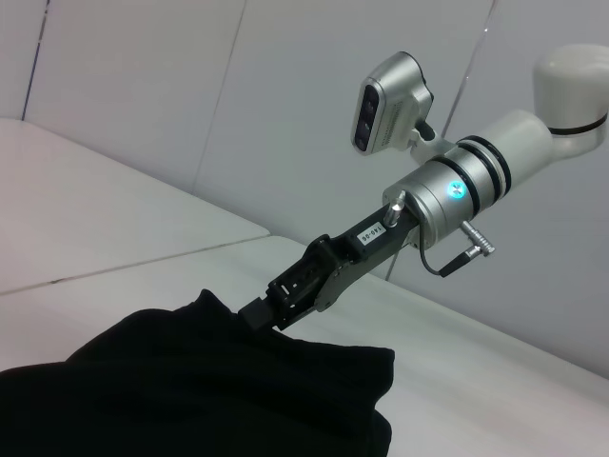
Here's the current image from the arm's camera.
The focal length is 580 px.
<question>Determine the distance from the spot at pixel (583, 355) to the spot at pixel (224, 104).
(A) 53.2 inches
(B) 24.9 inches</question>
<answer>B</answer>
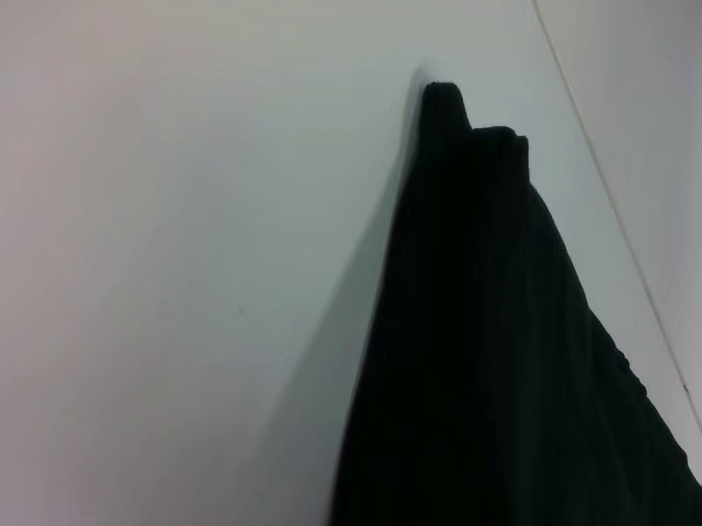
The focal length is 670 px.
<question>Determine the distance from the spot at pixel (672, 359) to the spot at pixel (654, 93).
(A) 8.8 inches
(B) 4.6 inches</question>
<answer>A</answer>
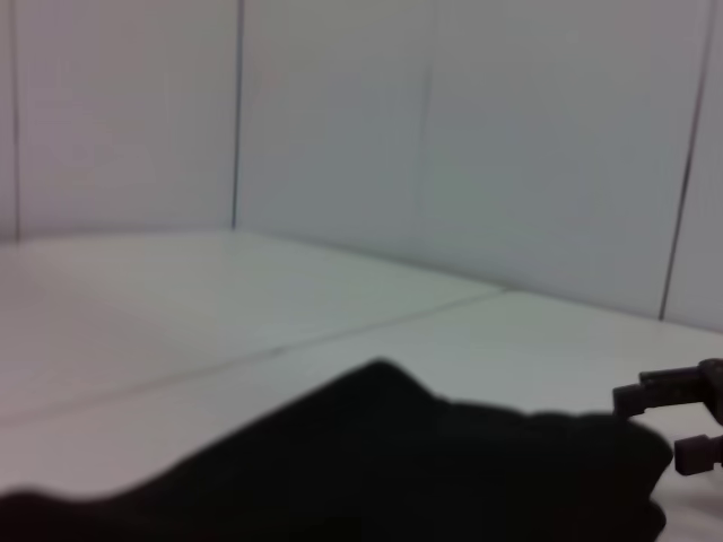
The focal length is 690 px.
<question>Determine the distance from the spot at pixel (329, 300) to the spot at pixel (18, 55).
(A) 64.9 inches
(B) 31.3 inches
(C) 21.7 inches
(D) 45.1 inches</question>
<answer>C</answer>
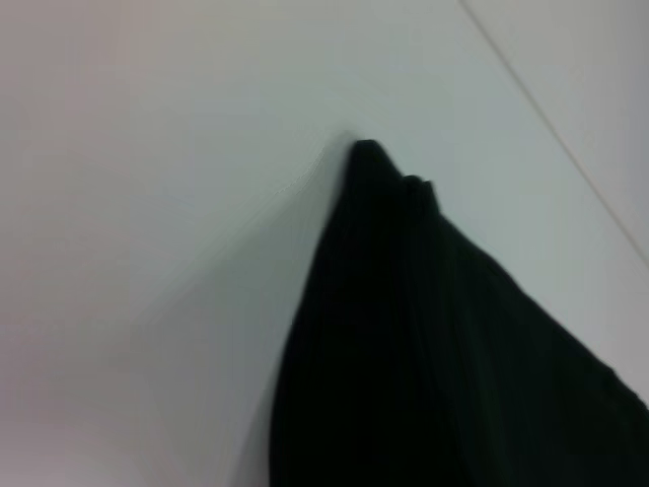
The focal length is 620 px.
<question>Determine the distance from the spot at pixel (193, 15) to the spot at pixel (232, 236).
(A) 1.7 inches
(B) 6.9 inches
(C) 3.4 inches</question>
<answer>C</answer>
